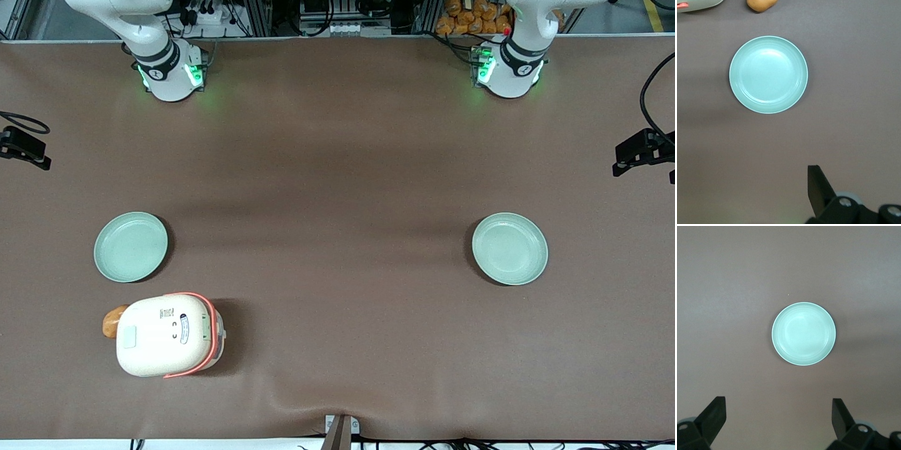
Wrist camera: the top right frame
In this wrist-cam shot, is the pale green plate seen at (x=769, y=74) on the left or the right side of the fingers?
right
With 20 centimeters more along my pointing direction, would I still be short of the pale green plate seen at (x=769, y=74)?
yes
